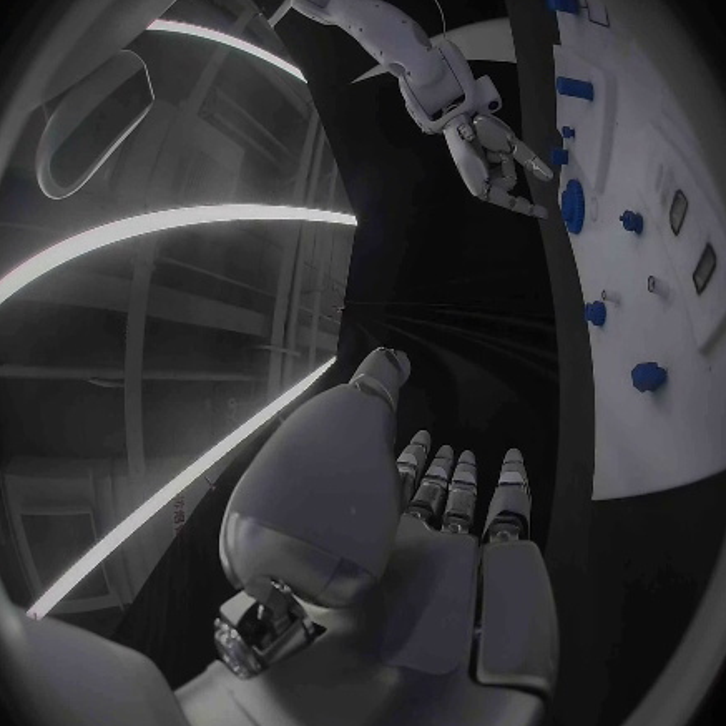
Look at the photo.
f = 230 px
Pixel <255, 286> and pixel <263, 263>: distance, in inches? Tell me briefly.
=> The vector from pixel <255, 286> to pixel <263, 263> has a length of 8.4in.
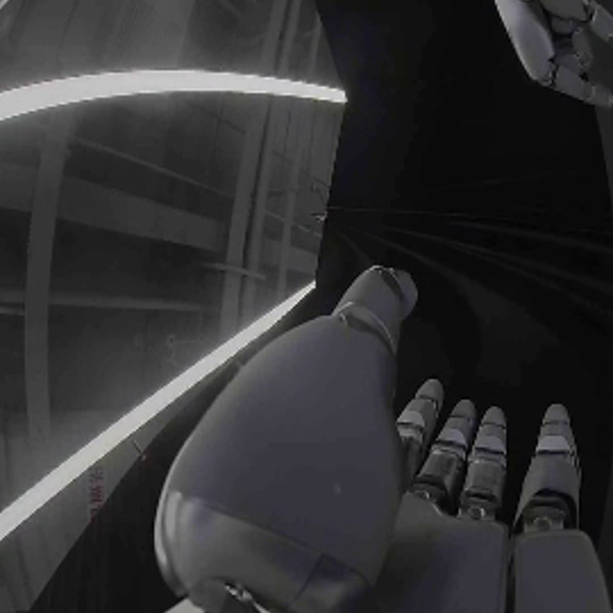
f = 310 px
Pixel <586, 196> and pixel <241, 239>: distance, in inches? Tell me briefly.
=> The vector from pixel <586, 196> to pixel <241, 239> has a length of 80.3in.
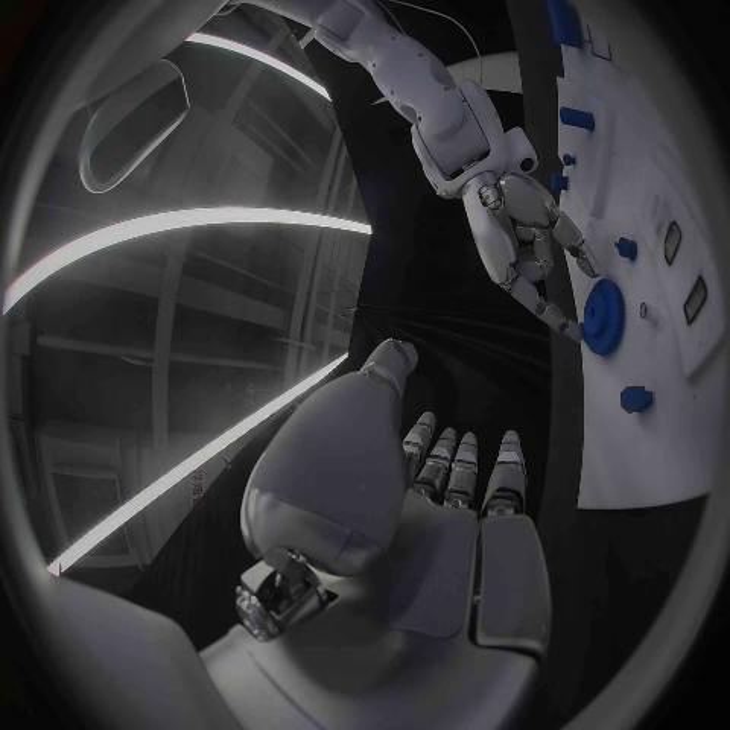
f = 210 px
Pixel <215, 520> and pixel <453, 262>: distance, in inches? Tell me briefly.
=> The vector from pixel <215, 520> to pixel <453, 262> has a length of 61.1in.
